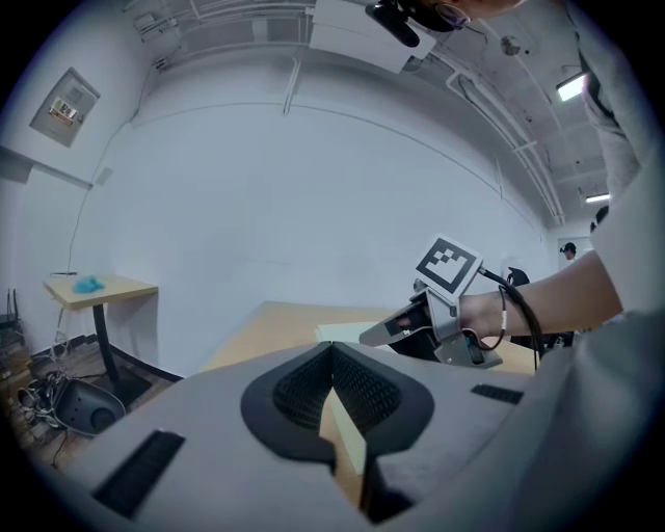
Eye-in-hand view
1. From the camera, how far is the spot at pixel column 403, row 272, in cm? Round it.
102
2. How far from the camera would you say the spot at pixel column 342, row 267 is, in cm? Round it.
93
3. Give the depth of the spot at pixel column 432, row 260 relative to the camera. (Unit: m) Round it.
0.17
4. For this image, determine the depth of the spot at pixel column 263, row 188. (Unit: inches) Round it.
32
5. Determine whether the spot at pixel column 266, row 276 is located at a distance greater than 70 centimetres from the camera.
yes
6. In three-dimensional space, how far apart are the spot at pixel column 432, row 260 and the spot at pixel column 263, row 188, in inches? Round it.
37
